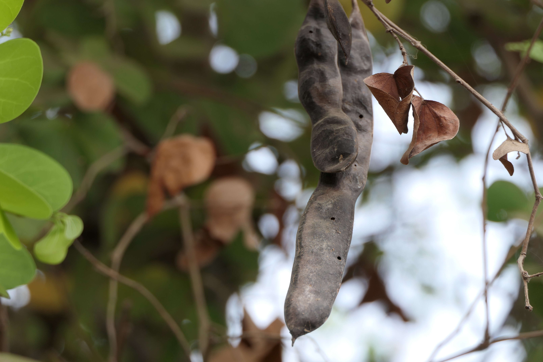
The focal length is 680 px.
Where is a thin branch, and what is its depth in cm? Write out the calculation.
Pixel: (194, 273)
Endpoints: (182, 194), (205, 356)
Size in pixels = sqrt((205 - 182)^2 + (356 - 194)^2) = 164 px
Physical size ≈ 10.0 cm
Depth = focal length * physical size / size in pixels = 680 * 10.0 / 164 = 41.5 cm
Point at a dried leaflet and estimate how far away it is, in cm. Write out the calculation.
Pixel: (178, 167)
Endpoints: (146, 208), (206, 139)
Size in pixels = sqrt((206 - 146)^2 + (208 - 139)^2) = 91 px
Physical size ≈ 5.3 cm
Depth = focal length * physical size / size in pixels = 680 * 5.3 / 91 = 39.6 cm
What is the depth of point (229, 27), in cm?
46.3
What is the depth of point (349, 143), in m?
0.221
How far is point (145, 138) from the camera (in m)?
0.503
